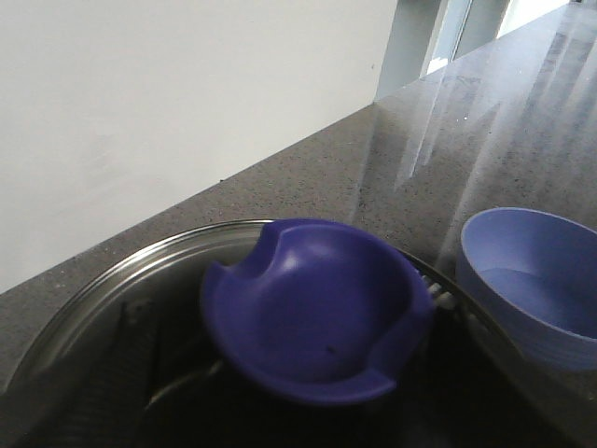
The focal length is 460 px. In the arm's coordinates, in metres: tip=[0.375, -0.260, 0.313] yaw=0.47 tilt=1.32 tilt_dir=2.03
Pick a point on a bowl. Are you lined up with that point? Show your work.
Bowl: pixel (322, 315)
Going straight down, the gripper lands at: (295, 348)
Error right in the picture ≈ 0.008 m
Error up in the picture ≈ 0.011 m
Picture right, in the arm's axes = (cos(yaw), sin(yaw)) = (cos(0.47), sin(0.47)) = (0.892, 0.453)
Picture up, in the arm's axes = (-sin(yaw), cos(yaw)) = (-0.453, 0.892)
Move = error right × picture right + error up × picture up = 0.008 × (0.892, 0.453) + 0.011 × (-0.453, 0.892) = (0.002, 0.013) m
Target = tip + move = (0.375, -0.260) + (0.002, 0.013) = (0.377, -0.247) m
Length of the move = √(0.002² + 0.013²) = 0.013 m
Lined up (within 0.02 m)? 0.013 < 0.02, so yes
